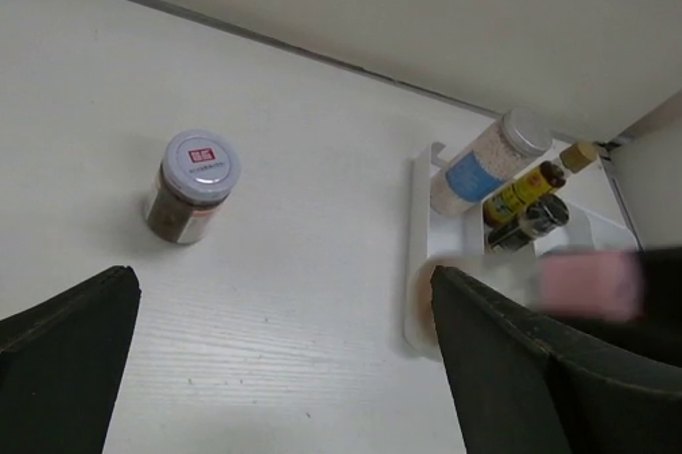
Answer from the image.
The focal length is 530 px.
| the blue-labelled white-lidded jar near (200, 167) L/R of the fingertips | left |
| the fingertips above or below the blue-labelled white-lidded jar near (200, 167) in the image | below |
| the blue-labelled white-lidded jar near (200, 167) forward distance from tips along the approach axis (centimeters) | 20.9 |
